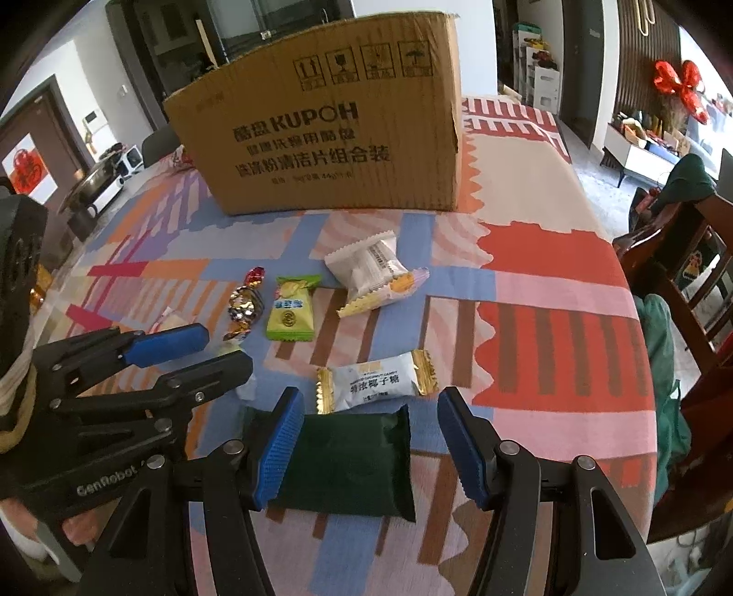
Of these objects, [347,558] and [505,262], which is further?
[505,262]

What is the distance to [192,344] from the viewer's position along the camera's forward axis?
0.152 metres

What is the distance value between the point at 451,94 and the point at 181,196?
1.378ft

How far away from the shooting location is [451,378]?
133 mm

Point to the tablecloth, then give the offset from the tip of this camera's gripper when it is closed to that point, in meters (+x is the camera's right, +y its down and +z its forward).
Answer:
(541, 256), offset (0.114, -0.077, 0.034)

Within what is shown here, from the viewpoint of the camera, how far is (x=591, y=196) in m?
1.252

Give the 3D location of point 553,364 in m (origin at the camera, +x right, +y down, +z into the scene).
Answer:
(0.096, 0.026, 0.125)

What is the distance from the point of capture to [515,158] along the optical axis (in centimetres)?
23.9

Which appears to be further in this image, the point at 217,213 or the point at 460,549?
the point at 217,213

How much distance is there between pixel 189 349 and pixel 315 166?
156 mm

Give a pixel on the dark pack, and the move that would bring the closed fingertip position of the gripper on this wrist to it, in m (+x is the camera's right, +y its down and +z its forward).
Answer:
[344, 463], offset (-0.012, 0.027, -0.019)

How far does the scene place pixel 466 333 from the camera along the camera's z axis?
14.5 cm

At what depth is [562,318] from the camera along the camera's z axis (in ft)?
0.450

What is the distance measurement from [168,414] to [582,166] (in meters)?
2.447

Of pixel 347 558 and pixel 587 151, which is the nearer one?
pixel 347 558

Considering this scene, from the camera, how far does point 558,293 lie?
0.146 m

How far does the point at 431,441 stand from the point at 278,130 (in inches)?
8.51

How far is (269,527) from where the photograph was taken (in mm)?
105

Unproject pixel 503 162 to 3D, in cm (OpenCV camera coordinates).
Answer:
(13.5, -15.6, 23.5)
